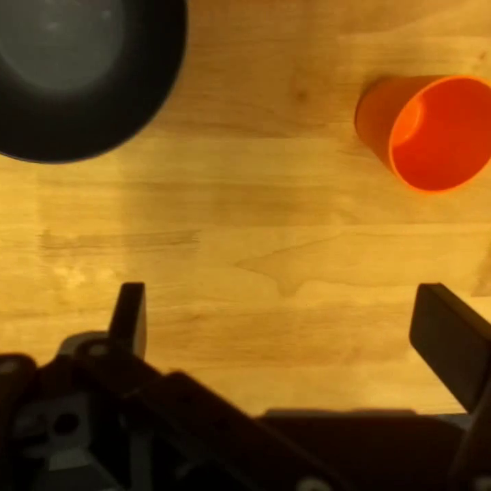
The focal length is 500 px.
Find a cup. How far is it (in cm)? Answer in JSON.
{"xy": [430, 118], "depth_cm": 38.9}
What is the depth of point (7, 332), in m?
0.463
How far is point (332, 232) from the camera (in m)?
0.448
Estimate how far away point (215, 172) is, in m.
0.413
